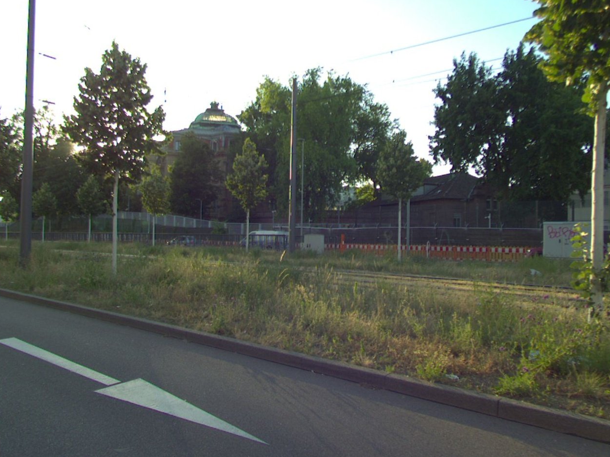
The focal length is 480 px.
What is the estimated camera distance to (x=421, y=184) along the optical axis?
2207 centimetres

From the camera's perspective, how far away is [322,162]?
56.7m

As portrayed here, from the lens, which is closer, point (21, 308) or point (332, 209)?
point (21, 308)

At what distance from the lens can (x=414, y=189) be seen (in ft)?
72.7

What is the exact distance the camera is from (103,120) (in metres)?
11.8

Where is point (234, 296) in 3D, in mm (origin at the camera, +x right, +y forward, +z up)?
(-1354, 9153, -1244)

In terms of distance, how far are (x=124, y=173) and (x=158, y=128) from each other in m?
1.48

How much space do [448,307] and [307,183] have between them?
48.8m

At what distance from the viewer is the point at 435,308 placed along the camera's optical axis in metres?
8.05

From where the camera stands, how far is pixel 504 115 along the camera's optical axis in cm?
3663

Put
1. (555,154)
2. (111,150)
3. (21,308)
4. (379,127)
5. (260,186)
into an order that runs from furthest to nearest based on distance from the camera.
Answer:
(379,127) → (555,154) → (260,186) → (111,150) → (21,308)

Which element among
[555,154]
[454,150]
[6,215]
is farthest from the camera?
[6,215]

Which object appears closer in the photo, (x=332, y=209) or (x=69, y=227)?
(x=332, y=209)

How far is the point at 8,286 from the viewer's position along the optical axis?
37.8 ft

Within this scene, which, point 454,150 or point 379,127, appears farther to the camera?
point 379,127

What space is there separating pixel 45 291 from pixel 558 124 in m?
35.0

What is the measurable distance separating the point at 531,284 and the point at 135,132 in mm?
12255

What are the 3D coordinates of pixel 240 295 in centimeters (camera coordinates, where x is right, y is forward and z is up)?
(-114, 855, -116)

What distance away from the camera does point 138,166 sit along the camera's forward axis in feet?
40.4

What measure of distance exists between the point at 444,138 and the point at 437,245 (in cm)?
1427

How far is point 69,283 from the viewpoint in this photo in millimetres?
11846

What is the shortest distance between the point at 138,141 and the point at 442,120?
30410 millimetres

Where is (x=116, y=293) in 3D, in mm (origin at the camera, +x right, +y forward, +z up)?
(-4008, 10079, -1343)
